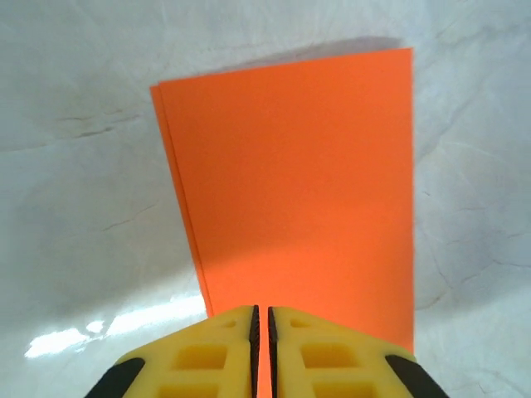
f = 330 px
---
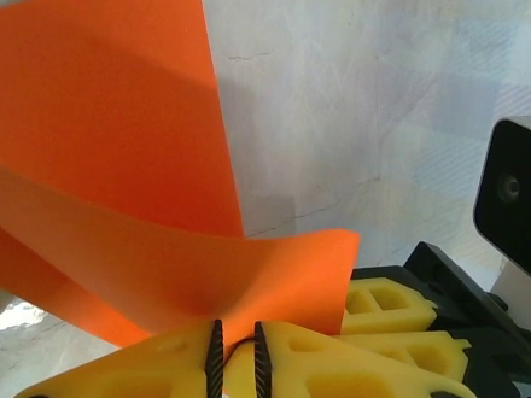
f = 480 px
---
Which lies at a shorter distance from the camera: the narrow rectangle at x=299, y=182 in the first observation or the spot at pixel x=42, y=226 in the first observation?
That would be the spot at pixel x=42, y=226 in the first observation.
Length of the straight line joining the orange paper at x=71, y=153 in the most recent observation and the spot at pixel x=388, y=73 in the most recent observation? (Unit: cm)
Around 14.6 centimeters, point to point.
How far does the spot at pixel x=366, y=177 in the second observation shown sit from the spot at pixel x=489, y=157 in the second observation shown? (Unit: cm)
They're about 6.0 centimeters apart.
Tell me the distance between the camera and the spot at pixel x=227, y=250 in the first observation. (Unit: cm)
11.3 centimeters.
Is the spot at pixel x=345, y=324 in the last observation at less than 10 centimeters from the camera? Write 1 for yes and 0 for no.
0
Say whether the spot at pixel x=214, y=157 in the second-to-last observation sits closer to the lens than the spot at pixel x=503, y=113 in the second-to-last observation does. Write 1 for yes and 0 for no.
1
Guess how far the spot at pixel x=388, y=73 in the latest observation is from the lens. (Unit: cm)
Maybe 19.5 centimeters.
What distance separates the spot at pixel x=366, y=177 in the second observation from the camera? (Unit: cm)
About 20.7 centimeters from the camera.
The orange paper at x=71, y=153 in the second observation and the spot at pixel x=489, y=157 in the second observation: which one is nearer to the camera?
The orange paper at x=71, y=153 in the second observation is nearer the lens.
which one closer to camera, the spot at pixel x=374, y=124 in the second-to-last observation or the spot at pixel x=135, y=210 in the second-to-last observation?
Going with the spot at pixel x=135, y=210 in the second-to-last observation.
